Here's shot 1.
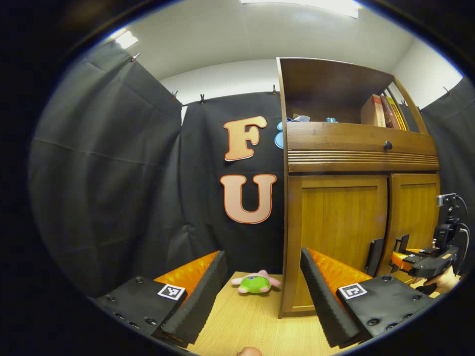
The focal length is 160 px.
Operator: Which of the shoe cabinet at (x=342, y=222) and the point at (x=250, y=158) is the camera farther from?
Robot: point at (x=250, y=158)
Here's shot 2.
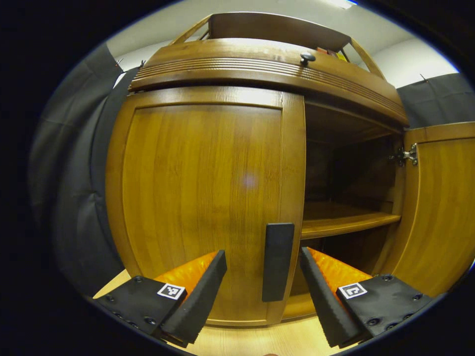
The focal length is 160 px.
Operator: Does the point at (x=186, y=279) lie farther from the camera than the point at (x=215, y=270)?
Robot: no
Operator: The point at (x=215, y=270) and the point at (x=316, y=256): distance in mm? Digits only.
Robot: 86
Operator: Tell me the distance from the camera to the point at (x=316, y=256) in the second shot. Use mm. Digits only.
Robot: 107
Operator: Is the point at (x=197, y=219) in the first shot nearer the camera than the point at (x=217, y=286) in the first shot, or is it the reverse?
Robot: point at (x=217, y=286) in the first shot
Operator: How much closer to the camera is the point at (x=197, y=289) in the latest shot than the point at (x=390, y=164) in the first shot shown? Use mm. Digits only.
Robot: 182
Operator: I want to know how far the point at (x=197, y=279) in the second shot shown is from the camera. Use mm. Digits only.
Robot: 87
